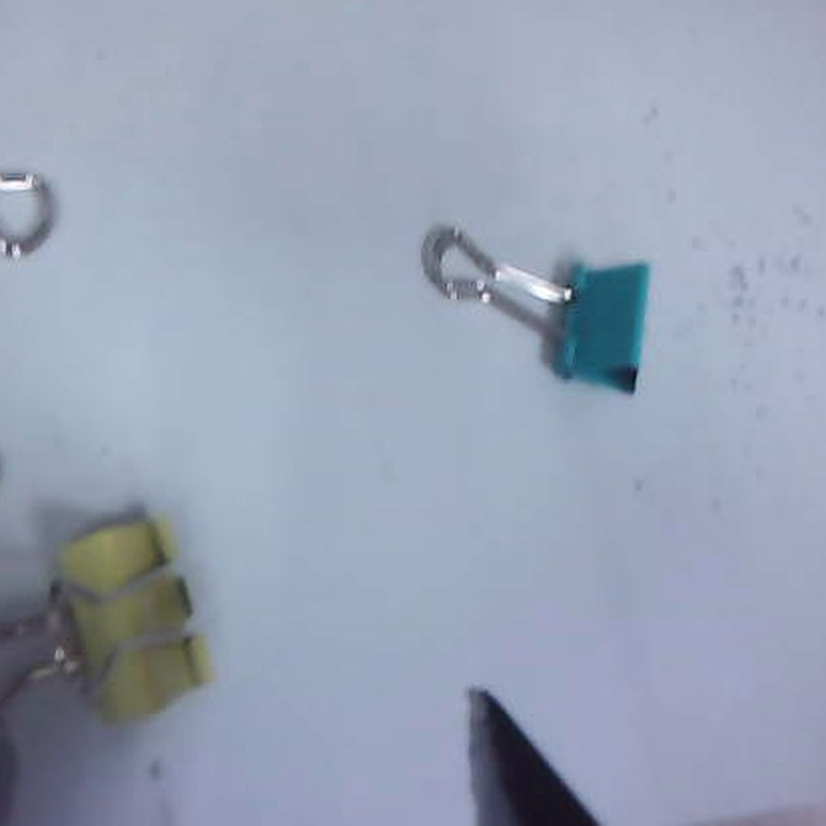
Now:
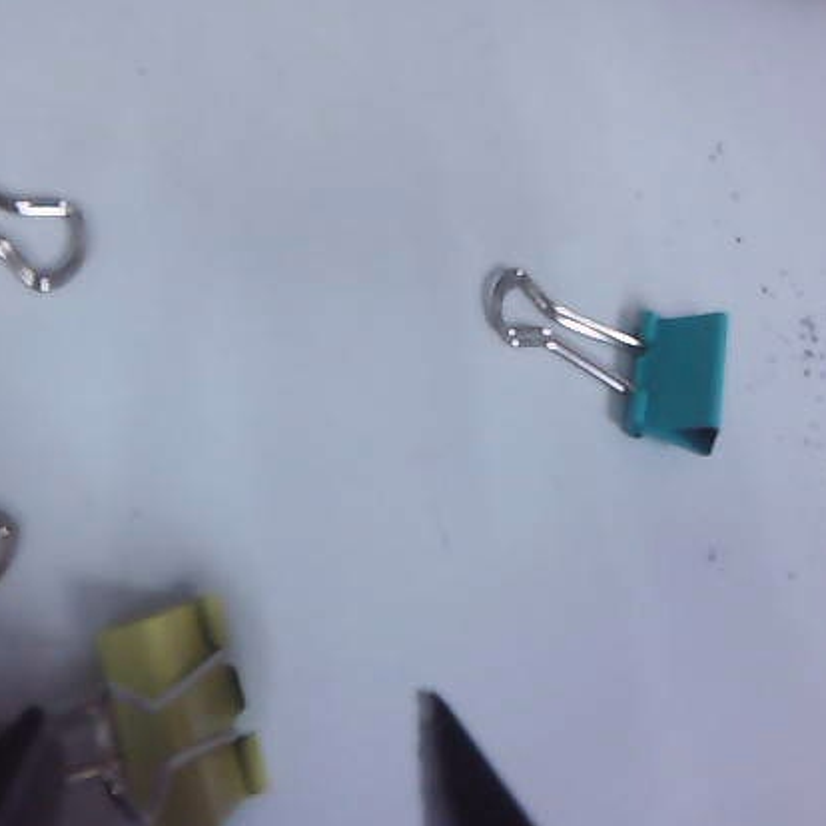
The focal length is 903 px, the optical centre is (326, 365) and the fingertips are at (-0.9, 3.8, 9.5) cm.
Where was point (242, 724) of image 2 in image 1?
[190, 626]
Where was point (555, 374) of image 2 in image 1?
[489, 322]
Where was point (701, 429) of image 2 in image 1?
[623, 371]
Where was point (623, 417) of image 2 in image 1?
[554, 361]
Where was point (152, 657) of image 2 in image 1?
[106, 563]
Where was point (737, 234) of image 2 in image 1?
[670, 191]
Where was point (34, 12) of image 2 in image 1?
[0, 6]
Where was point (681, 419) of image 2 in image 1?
[606, 362]
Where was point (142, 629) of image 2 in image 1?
[99, 542]
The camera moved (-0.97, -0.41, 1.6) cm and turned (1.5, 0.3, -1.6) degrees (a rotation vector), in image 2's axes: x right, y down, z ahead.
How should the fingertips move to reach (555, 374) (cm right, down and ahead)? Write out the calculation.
Match in image 1: (489, 322)
Lens distortion: small
With the camera's turn undone = (489, 322) rotated by (-1.5, -0.3, 1.6) degrees = (485, 350)
Shift in x = 485 - 555 = -70 px
Pixels from centre = 485 - 326 = 159 px
Depth = (focal length * move right - pixels from centre * move ahead) / shift = (903 * (-0.97) - 159 * 1.6) / (-70) = (-875.91 - 254.4) / (-70) = -1130.31 / (-70) = 16.1 cm
Right of the camera = (x - centre x) * depth / focal length = (555 - 326) * 16.1 / 903 = 4.1 cm
Down from the camera = (y - centre y) * depth / focal length = (374 - 365) * 16.1 / 903 = 0.2 cm
Offset = (right, down, depth) - fingertips = (4.1, 0.2, 16.1) - (-0.9, 3.8, 9.5) = (5.0, -3.6, 6.6) cm
If I closed now, would that point be between the fingertips? no
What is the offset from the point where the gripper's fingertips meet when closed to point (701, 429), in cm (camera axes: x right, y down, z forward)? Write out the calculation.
Match in image 1: (623, 371)
Lens distortion: small
With the camera's turn undone = (623, 371) rotated by (-1.5, -0.3, 1.6) degrees = (617, 403)
Shift in x = 617 - 701 = -84 px
Pixels from centre = 617 - 326 = 291 px
Depth = (focal length * move right - pixels from centre * move ahead) / shift = (903 * (-0.97) - 291 * 1.6) / (-84) = (-875.91 - 465.6) / (-84) = -1341.51 / (-84) = 16.0 cm
Right of the camera = (x - centre x) * depth / focal length = (701 - 326) * 16.0 / 903 = 6.6 cm
Down from the camera = (y - centre y) * depth / focal length = (429 - 365) * 16.0 / 903 = 1.1 cm
Offset = (right, down, depth) - fingertips = (6.6, 1.1, 16.0) - (-0.9, 3.8, 9.5) = (7.5, -2.7, 6.5) cm
If I closed now, would that point be between the fingertips? no
